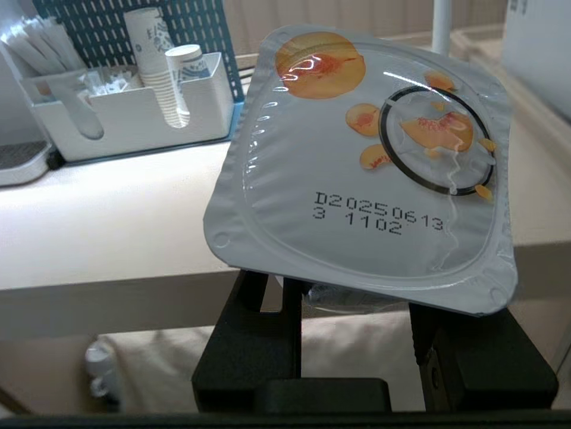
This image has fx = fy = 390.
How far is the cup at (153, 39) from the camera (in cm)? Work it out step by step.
Actual size ≈ 5.9 cm
Endpoints: (132, 45), (169, 35)
Size in the image = √((169 − 132)² + (45 − 35)²) = 38 px
Depth = focal length × actual size / size in the image = 390 × 5.9 / 38 = 60.6 cm
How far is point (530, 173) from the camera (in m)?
0.470
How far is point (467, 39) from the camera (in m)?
0.851
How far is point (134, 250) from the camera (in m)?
0.445
